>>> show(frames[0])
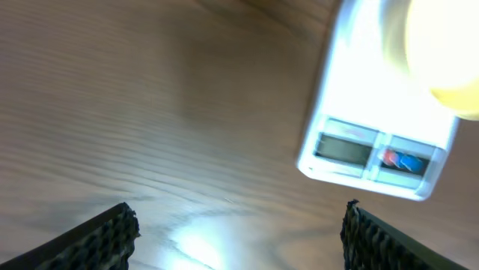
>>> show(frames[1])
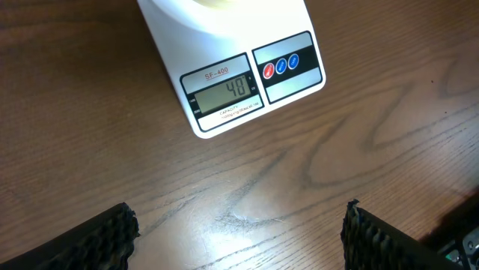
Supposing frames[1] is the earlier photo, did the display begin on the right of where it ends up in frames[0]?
No.

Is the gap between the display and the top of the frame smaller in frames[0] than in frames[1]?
No.

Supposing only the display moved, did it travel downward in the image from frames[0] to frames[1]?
No.

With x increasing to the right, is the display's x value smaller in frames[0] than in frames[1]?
No.

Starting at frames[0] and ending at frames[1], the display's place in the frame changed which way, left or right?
Left.

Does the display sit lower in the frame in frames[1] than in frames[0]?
No.

